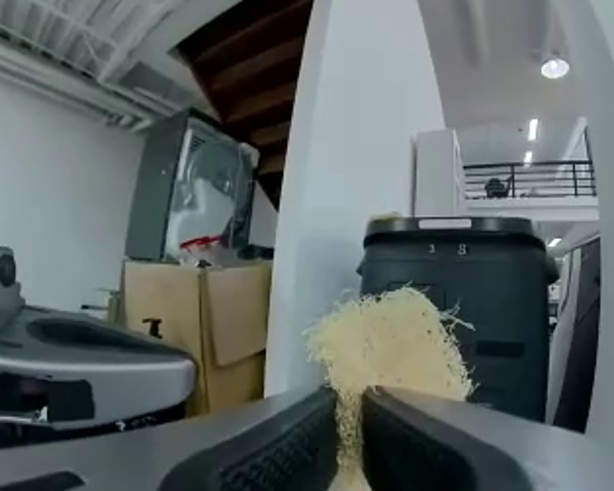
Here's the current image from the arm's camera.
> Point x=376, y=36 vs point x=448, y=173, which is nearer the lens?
point x=376, y=36
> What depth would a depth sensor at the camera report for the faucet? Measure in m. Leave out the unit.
Can't see any faucet.
